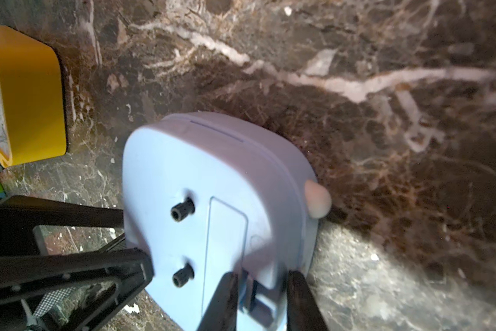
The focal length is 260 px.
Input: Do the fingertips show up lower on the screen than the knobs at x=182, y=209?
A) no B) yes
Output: B) yes
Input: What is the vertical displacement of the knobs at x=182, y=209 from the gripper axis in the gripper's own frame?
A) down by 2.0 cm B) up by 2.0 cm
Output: B) up by 2.0 cm
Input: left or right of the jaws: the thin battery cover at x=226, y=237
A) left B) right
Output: A) left
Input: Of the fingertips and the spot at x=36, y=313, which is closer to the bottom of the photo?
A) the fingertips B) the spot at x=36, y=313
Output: B) the spot at x=36, y=313
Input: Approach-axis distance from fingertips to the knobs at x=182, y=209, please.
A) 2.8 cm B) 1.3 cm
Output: B) 1.3 cm
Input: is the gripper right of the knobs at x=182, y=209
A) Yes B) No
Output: A) Yes
